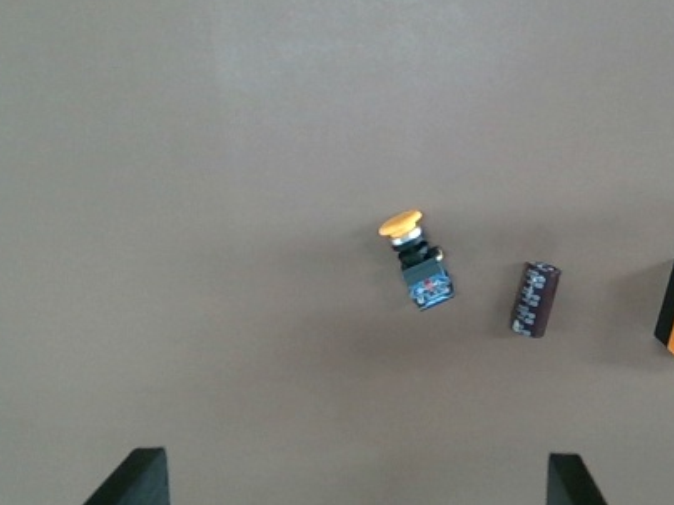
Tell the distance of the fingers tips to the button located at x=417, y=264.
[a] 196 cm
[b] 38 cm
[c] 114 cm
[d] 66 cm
b
